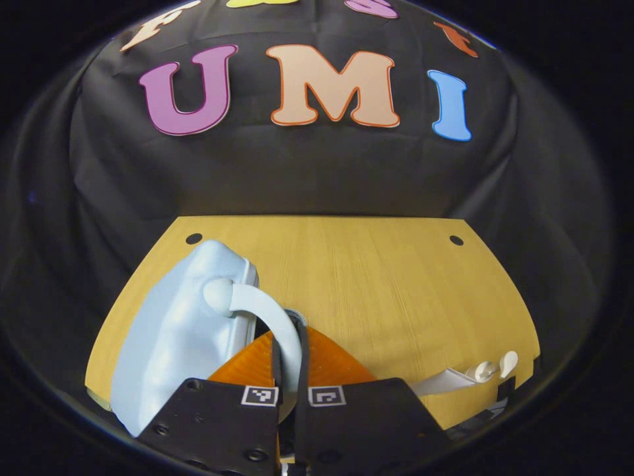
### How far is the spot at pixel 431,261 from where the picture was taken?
It's 53cm away.

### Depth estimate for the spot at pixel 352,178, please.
Somewhere near 57cm.

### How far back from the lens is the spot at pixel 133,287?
That's 37cm.

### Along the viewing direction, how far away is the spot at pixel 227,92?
I'd say 36cm.

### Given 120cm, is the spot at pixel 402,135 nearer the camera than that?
yes

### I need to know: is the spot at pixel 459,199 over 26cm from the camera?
yes

